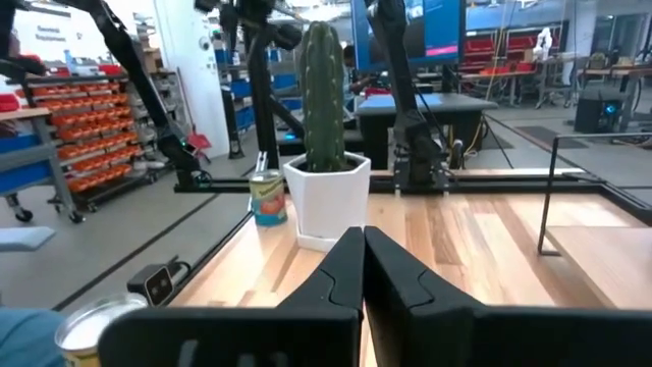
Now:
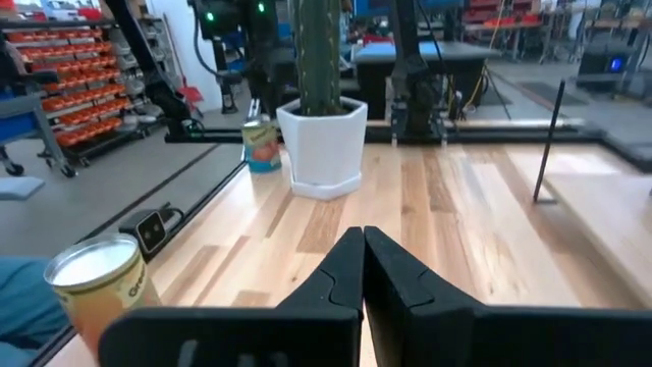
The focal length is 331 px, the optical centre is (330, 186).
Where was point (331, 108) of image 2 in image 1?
[336, 164]
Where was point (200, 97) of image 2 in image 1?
[208, 144]
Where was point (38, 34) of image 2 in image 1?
[60, 88]
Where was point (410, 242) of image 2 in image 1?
hidden
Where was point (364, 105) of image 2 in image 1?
[367, 160]
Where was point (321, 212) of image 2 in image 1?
hidden
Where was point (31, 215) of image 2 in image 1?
[35, 262]
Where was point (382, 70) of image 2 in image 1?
[384, 121]
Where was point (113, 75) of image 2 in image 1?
[126, 124]
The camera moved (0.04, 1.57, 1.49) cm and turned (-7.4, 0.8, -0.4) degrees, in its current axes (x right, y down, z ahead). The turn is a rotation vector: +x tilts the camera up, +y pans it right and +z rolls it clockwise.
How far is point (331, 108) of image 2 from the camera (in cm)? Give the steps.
Same point in image 1: (336, 164)
Lens distortion: small
Corrected for the turn = (336, 164) rotated by (7.4, -0.8, 0.4) degrees = (332, 120)
Disparity in y = 120 - 108 = 12 px
Pixels from centre = 120 - 186 = -66 px
Depth = (focal length × move down - pixels from centre × move ahead) / disparity = (331 × 1.57 - (-66) × 1.49) / 12 = (519.67 - (-98.34)) / 12 = 618.01 / 12 = 51.5 cm
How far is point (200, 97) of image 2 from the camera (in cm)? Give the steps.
Same point in image 1: (208, 144)
Lens distortion: small
Corrected for the turn = (208, 144) rotated by (7.4, -0.8, 0.4) degrees = (200, 98)
Disparity in y = 98 - 97 = 1 px, too small to triangulate
Depth ≈ 505.7 cm
